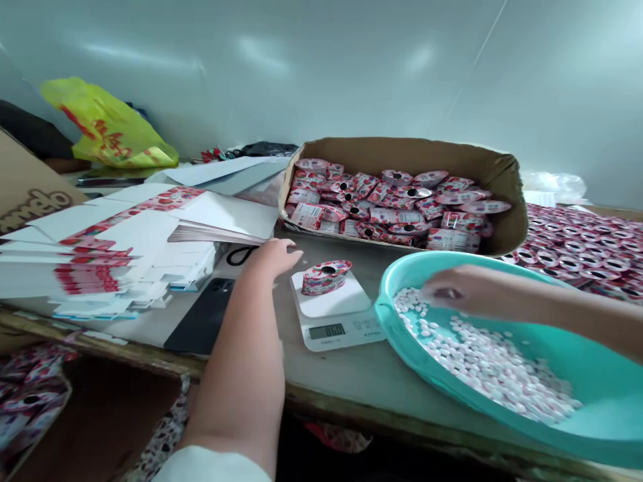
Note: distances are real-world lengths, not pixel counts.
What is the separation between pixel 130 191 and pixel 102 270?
30.2cm

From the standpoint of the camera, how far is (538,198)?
93.8 centimetres

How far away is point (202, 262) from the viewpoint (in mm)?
389

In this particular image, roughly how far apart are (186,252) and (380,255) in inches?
18.20

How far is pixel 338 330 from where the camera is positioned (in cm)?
33.2

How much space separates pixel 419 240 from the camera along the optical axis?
51.9 cm

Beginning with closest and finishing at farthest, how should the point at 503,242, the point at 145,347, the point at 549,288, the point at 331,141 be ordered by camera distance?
the point at 549,288 → the point at 145,347 → the point at 503,242 → the point at 331,141

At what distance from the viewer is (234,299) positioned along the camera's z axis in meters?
0.284

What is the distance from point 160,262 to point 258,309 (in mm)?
225

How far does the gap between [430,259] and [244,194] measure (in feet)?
1.675

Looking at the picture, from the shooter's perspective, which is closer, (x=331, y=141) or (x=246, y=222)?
(x=246, y=222)

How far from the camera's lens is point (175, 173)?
2.283ft

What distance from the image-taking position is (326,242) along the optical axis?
0.598 metres

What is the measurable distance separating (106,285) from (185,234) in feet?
0.531

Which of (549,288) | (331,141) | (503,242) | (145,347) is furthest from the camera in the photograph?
(331,141)

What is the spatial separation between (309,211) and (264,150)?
2.231 ft

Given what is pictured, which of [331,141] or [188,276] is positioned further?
[331,141]

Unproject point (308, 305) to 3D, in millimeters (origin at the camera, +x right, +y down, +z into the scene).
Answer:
(-22, 143, 350)

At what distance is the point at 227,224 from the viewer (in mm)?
456

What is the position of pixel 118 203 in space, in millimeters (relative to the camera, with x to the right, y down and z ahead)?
(-418, -103, 406)

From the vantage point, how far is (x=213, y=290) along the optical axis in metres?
0.389

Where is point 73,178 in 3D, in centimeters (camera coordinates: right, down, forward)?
(-99.3, -33.1, 77.9)
